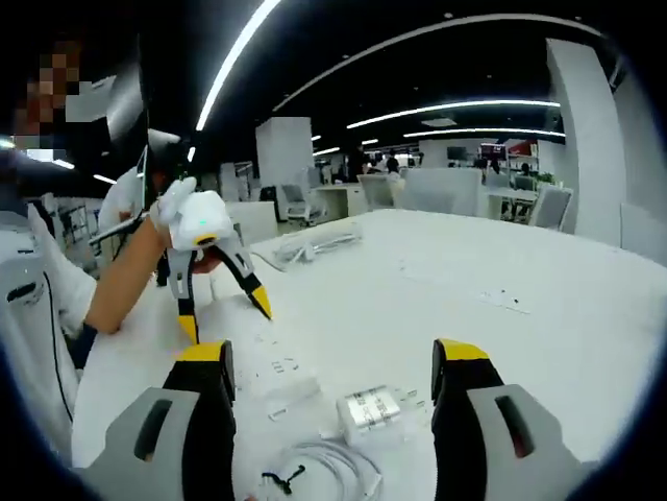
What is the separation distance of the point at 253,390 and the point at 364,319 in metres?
0.16

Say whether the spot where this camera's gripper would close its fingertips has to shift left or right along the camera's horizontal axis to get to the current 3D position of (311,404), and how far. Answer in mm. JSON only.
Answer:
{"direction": "left", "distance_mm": 30}

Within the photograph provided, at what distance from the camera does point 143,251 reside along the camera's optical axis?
234 mm

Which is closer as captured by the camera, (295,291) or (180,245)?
(180,245)

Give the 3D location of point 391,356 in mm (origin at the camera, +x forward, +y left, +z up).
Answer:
(203, -60, -110)

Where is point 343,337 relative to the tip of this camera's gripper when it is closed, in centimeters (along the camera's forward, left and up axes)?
(11.4, -0.1, -4.7)

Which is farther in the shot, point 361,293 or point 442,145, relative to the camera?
point 442,145

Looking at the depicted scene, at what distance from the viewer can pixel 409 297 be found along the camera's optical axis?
0.30 metres

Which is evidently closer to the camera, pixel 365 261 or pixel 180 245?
pixel 180 245

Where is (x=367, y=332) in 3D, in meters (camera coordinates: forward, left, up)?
(0.246, -0.041, -0.098)

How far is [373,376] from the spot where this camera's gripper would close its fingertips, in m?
0.09

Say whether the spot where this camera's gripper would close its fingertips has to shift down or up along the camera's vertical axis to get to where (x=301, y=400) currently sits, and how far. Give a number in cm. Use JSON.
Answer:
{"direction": "down", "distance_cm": 7.7}

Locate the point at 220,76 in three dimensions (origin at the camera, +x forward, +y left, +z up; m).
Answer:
(1.966, 1.506, 2.312)

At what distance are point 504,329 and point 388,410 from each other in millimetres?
191

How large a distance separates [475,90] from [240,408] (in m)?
4.73

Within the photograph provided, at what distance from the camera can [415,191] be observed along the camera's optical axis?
1119 mm

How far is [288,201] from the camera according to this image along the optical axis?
126.78 inches

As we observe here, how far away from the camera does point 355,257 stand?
0.48 m

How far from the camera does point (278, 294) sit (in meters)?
0.36

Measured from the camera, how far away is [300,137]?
4.59 m

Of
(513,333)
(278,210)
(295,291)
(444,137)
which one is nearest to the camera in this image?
(513,333)

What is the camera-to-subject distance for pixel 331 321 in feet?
0.90

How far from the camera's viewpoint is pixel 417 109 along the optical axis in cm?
366.3

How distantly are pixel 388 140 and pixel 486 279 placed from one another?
5137 mm

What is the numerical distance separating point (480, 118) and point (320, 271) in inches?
206.48

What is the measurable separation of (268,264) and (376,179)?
163.6 cm

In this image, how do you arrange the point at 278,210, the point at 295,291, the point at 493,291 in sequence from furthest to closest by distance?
the point at 278,210 → the point at 295,291 → the point at 493,291
